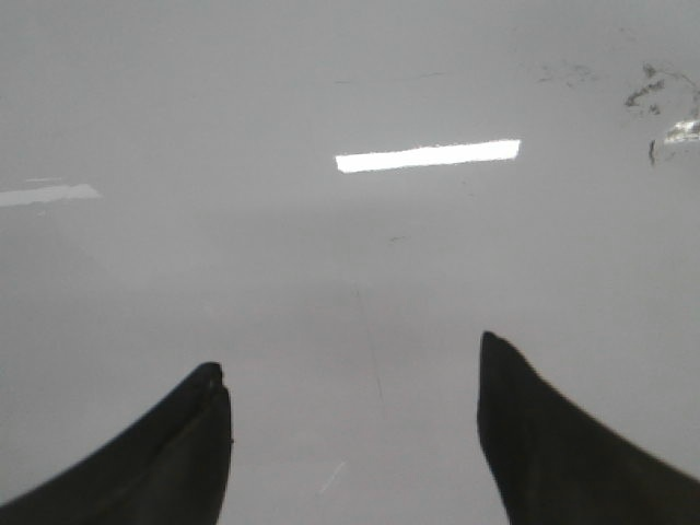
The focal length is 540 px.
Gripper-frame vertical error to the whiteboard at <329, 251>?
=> down by 5.3 centimetres
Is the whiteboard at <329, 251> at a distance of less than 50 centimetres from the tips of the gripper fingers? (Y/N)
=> Y
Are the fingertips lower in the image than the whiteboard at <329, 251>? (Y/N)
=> Y
